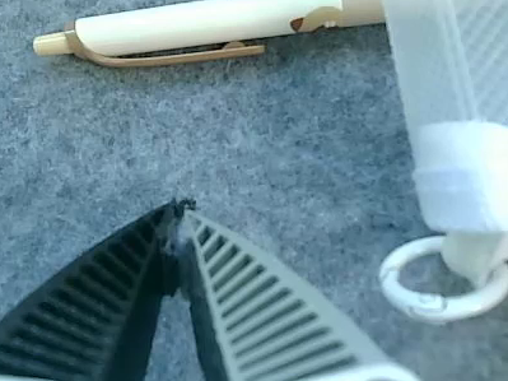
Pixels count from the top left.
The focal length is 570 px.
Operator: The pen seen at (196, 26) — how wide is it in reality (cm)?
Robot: 1.4 cm
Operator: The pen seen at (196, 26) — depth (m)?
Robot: 0.133 m
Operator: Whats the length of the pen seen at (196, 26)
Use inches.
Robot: 3.2 in
